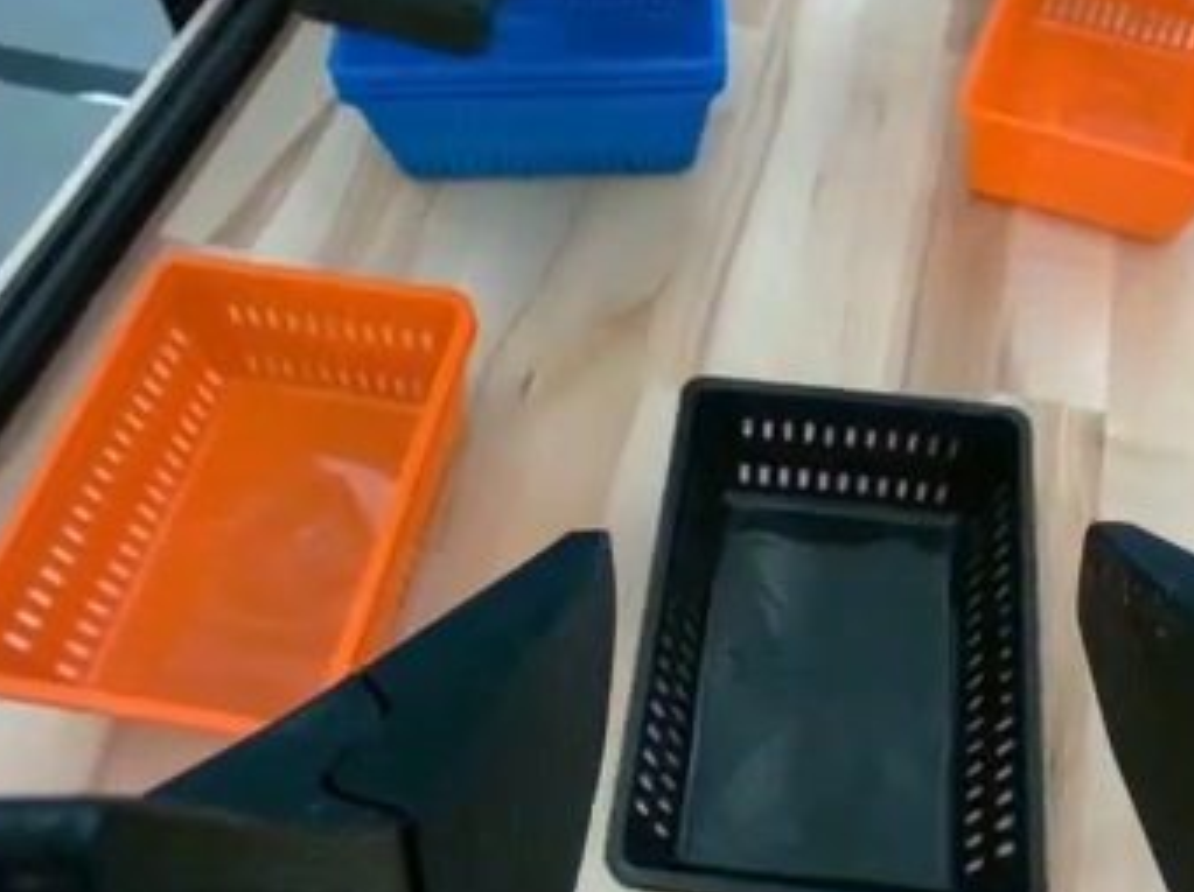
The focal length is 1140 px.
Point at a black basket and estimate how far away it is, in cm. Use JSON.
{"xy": [838, 634], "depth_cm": 37.8}
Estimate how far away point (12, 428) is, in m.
0.421
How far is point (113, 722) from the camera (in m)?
0.360
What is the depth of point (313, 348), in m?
0.408
